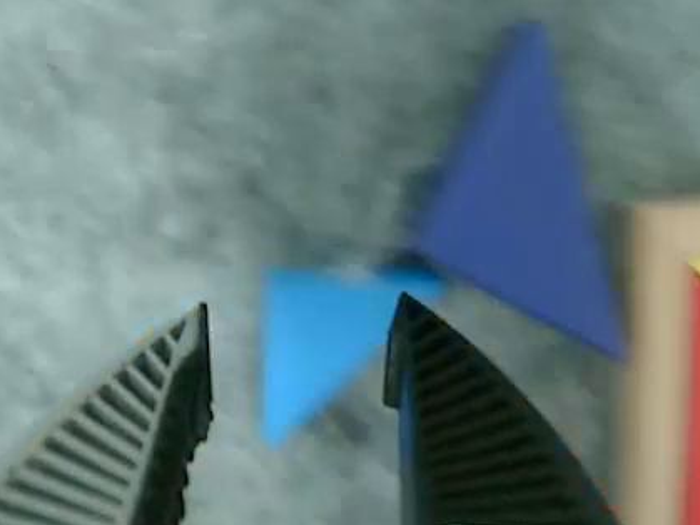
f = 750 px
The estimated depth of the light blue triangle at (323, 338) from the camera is 15 cm.
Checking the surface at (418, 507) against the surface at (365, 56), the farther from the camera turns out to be the surface at (365, 56).
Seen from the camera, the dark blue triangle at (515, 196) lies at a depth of 14 cm.
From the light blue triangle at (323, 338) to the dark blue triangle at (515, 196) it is 5 cm.
